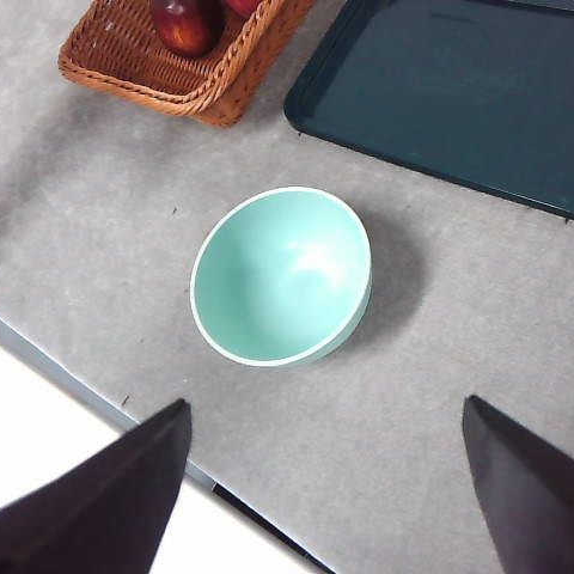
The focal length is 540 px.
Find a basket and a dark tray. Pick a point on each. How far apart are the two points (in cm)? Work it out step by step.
Basket: at (114, 53), depth ≈ 51.3 cm
Dark tray: at (533, 102), depth ≈ 37.7 cm
Difference in the image plane ≈ 35.7 cm
Depth difference = 51.3 − 37.7 = 13.6 cm
Straight-line distance = √(difference in the image plane² + depth difference²) = √(35.7² + 13.6²) = 38.2 cm
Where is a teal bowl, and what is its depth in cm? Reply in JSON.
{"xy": [281, 272], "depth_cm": 39.2}
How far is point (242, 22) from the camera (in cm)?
50.3
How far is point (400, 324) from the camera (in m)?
0.35
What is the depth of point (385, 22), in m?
0.45
